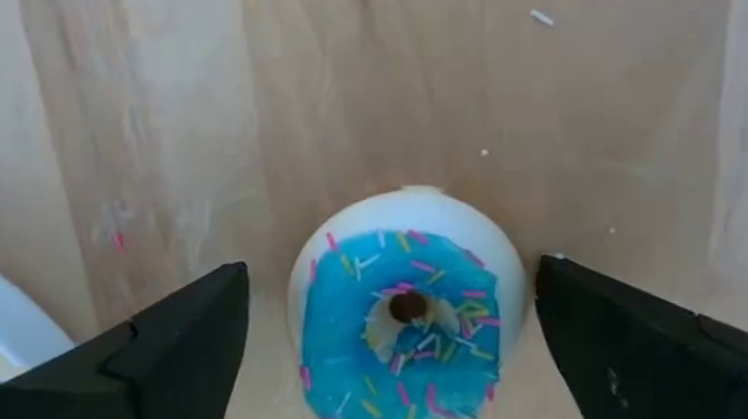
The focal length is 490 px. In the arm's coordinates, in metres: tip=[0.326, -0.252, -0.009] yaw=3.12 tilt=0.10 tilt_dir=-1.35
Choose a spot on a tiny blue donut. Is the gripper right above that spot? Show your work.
Tiny blue donut: at (405, 316)
Where the gripper would land: (390, 271)
Gap right in the picture ≈ 0.001 m
Gap up in the picture ≈ -0.002 m
Picture right, in the arm's axes = (cos(yaw), sin(yaw)) = (cos(3.12), sin(3.12)) = (-1.000, 0.022)
Picture up, in the arm's axes = (-sin(yaw), cos(yaw)) = (-0.022, -1.000)
Move = gap right × picture right + gap up × picture up = 0.001 × (-1.000, 0.022) + (-0.002) × (-0.022, -1.000) = (-0.001, 0.002) m
Goal = tip + move = (0.326, -0.252) + (-0.001, 0.002) = (0.325, -0.250) m
Distance to move = √((-0.001)² + 0.002²) = 0.002 m
Lined up (within 0.02 m)? 0.002 < 0.02, so yes
